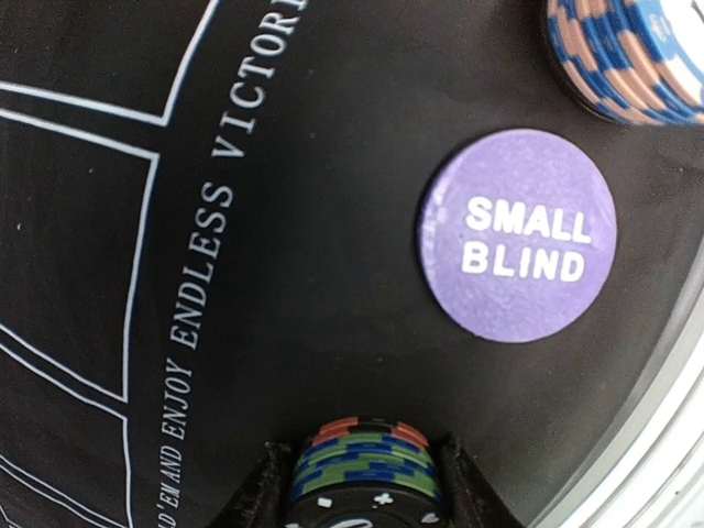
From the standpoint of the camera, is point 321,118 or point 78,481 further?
point 78,481

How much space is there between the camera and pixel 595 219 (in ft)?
0.23

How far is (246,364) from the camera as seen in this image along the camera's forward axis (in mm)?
84

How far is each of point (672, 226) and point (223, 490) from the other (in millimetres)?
149

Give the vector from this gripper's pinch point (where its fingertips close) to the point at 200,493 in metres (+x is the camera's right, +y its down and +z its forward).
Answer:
(-0.053, 0.018, 0.004)

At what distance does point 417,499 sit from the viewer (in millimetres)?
67

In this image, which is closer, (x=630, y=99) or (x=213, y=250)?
(x=630, y=99)

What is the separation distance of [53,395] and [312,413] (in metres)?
0.09

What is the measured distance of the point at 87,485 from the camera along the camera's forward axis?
0.331 ft

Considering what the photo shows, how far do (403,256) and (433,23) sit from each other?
0.165 ft

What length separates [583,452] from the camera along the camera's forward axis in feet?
0.30

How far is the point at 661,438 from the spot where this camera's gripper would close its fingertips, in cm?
10.8

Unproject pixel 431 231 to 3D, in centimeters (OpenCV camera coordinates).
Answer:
(1.4, -0.9, 7.3)

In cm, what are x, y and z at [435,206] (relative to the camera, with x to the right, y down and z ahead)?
(1.4, -1.4, 7.2)

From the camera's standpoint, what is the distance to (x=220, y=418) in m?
0.09

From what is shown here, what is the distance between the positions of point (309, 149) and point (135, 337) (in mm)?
64

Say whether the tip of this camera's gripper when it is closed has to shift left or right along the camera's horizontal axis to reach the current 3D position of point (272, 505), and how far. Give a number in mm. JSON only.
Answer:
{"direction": "left", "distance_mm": 20}

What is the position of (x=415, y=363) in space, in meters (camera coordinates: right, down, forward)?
(0.012, 0.020, 0.083)

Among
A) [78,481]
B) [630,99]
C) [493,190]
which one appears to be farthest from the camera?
[78,481]

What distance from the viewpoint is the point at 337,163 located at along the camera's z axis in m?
0.07

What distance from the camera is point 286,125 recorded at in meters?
0.07

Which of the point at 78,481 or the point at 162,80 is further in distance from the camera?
the point at 78,481

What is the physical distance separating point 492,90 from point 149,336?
9.8 cm

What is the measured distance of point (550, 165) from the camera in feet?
0.23

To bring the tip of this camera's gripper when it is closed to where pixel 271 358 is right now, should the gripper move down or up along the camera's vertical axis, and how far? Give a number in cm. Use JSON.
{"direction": "up", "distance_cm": 3.3}

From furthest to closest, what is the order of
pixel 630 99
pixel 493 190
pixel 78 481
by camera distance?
1. pixel 78 481
2. pixel 493 190
3. pixel 630 99

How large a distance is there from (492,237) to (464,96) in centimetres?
3.0
